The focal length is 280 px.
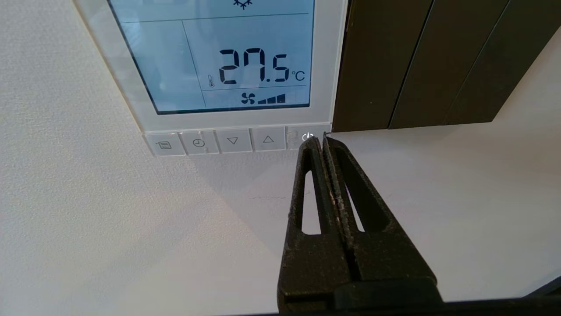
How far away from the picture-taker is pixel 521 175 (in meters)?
0.207

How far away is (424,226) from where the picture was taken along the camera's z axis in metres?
0.247

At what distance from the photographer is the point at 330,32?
0.094m

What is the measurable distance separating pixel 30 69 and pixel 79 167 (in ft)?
0.202

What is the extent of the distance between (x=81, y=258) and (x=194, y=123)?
0.210m

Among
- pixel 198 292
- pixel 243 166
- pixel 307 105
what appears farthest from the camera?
pixel 198 292

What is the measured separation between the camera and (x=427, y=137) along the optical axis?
168mm

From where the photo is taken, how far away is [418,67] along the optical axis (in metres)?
0.115

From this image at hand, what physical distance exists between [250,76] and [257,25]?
0.019m

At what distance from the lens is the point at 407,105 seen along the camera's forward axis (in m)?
0.129

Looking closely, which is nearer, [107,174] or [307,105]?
[307,105]

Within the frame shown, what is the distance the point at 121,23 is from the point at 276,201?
0.139m

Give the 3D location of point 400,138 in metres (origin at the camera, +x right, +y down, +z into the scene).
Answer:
(0.069, -0.013, 0.166)

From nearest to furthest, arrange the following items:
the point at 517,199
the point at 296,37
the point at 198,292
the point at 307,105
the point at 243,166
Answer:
the point at 296,37
the point at 307,105
the point at 243,166
the point at 517,199
the point at 198,292

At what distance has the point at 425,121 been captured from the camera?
5.41 inches

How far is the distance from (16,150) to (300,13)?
16.8cm

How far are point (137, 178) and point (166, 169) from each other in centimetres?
2.2

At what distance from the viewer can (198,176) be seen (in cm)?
17.6

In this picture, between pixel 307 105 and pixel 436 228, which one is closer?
pixel 307 105

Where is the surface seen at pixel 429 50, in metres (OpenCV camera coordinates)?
(0.057, -0.042, 0.110)

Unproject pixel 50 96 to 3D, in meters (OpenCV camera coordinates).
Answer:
(-0.110, -0.030, 0.132)

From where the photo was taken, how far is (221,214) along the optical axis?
0.683 ft

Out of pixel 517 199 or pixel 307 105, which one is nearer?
pixel 307 105
